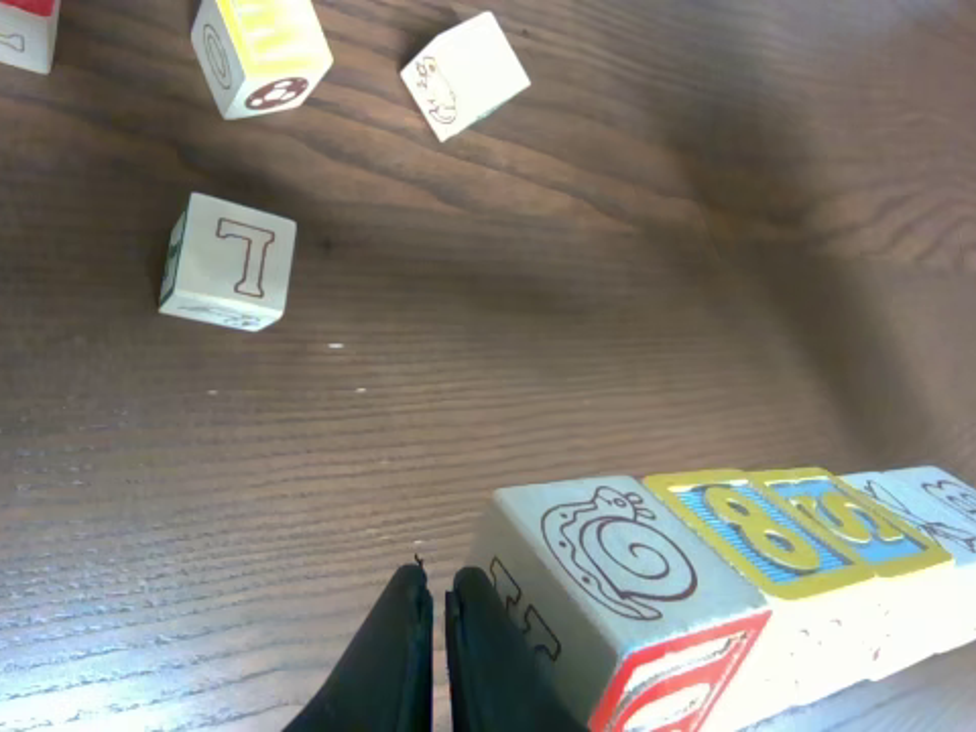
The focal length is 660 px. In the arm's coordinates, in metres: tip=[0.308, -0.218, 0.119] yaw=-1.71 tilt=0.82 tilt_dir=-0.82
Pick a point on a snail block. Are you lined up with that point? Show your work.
Snail block: at (259, 37)
Spot straight below the gripper: (435, 601)
Error right in the picture ≈ -0.003 m
Error up in the picture ≈ 0.139 m
Picture right, in the arm's axes = (cos(yaw), sin(yaw)) = (cos(-1.71), sin(-1.71)) = (-0.139, -0.990)
Picture up, in the arm's axes = (-sin(yaw), cos(yaw)) = (0.990, -0.139)
Move = error right × picture right + error up × picture up = -0.003 × (-0.139, -0.990) + 0.139 × (0.990, -0.139) = (0.138, -0.016) m
Target = tip + move = (0.308, -0.218) + (0.138, -0.016) = (0.446, -0.234) m
Distance to move = √(0.138² + (-0.016)²) = 0.139 m
Lined up (within 0.02 m)? 0.139 ≥ 0.02, so no
